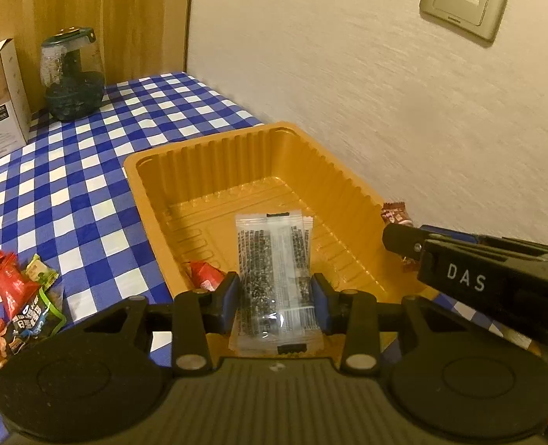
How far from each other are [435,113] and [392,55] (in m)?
0.081

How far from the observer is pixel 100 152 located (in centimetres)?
37.0

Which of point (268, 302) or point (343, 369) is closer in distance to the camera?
point (343, 369)

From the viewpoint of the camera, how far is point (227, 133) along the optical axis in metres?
0.323

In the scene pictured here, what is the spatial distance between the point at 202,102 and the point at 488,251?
52.7 cm

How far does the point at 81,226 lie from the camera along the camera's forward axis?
0.278 m

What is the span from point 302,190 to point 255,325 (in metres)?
0.234

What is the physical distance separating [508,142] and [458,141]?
0.057 meters

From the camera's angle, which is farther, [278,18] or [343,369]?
[278,18]

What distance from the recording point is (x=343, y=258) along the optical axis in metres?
0.302

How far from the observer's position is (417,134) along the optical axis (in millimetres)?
285

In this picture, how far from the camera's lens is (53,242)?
0.255 m

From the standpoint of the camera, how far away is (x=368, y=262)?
291mm

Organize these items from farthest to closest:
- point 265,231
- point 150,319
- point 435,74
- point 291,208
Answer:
1. point 291,208
2. point 435,74
3. point 265,231
4. point 150,319

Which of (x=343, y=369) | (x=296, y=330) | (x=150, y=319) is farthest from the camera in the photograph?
(x=296, y=330)

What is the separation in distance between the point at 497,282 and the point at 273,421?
0.286 ft

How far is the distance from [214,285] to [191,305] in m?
0.132

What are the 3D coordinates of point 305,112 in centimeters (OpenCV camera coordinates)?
(4.6, -16.1, 40.4)

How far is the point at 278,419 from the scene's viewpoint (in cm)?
4.5

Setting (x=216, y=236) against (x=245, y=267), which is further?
(x=216, y=236)

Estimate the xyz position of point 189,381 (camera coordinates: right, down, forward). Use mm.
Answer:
(-18, 35, 54)

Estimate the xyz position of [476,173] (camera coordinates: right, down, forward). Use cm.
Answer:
(21.2, -4.8, 24.6)

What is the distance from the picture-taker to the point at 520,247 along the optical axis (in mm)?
129
